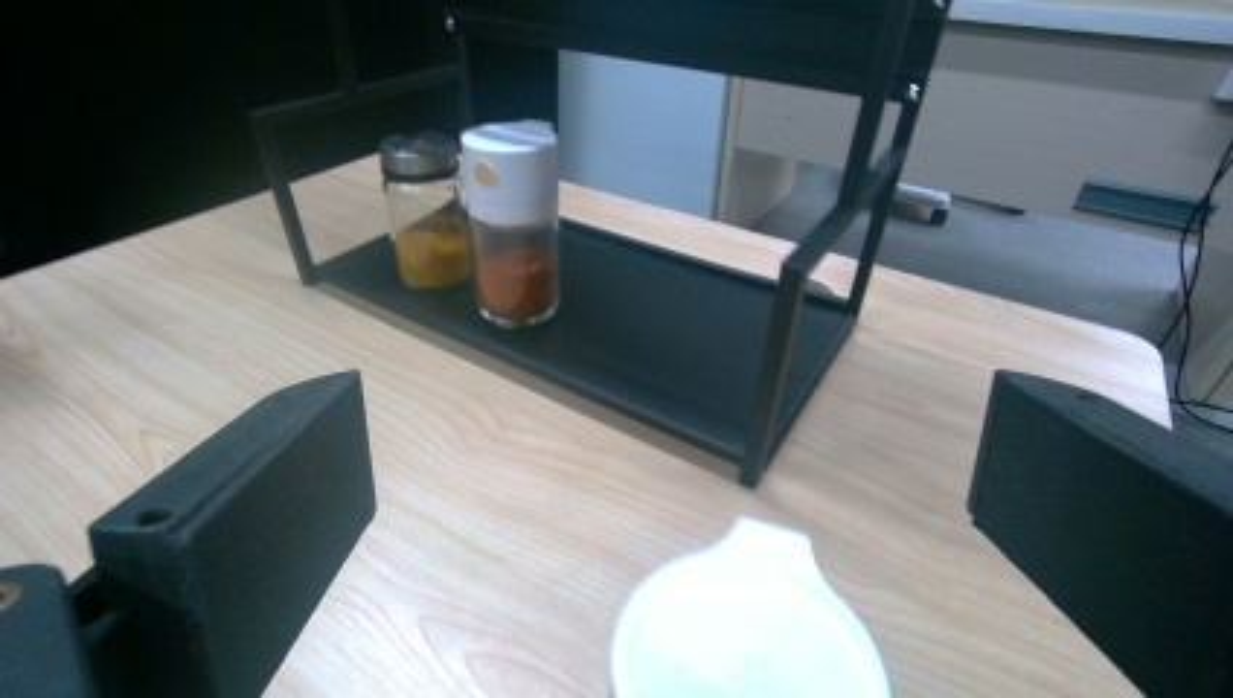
Question: the depth at the white lid at (737, 626) in m? Number only.
Answer: 0.141

Question: In this picture, how far from the camera is the metal-lidded jar at (428, 237) in m? Number only.
Answer: 0.489

Question: How far does the white lid at (737, 626) sit from the white cap at (507, 173) in m? Number only.
Answer: 0.321

Question: Width of the white cap at (507, 173) greater than 0.042 meters? (Y/N)
Answer: Y

